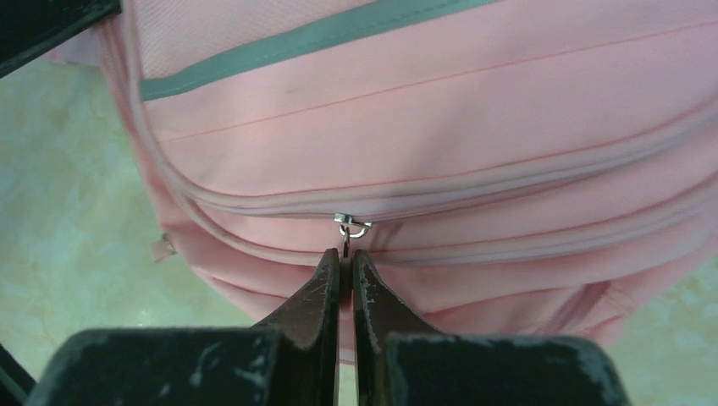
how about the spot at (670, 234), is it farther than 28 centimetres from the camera no
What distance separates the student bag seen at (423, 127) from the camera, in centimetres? 12.4 centimetres
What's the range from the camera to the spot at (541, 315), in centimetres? 15.3 centimetres
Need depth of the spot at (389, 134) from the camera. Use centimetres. 12.6 centimetres
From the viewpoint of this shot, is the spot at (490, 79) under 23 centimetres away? yes
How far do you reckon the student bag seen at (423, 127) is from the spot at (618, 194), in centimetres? 7.4 centimetres
